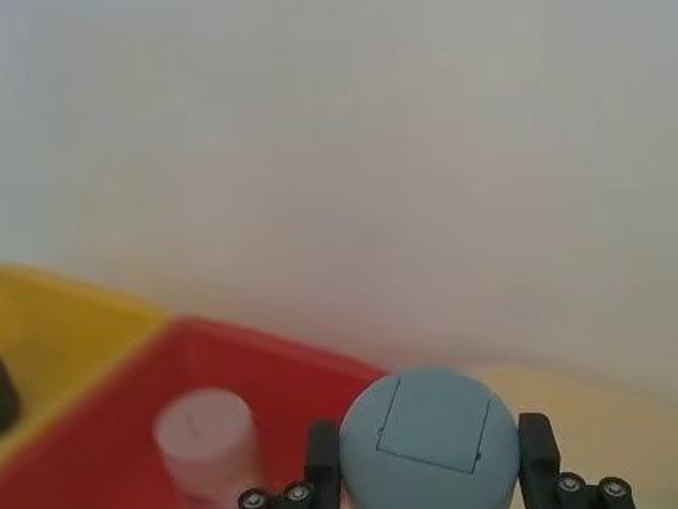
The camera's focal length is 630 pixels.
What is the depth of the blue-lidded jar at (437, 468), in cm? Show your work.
Actual size ≈ 4.4 cm
Opposite edges: (343, 471), (517, 467)
Size in pixels = √((517 - 343)² + (471 - 467)²) = 174 px
Depth = focal length × actual size / size in pixels = 630 × 4.4 / 174 = 15.9 cm
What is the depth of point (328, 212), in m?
0.455
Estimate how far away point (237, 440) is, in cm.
34.5
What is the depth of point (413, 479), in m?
0.155
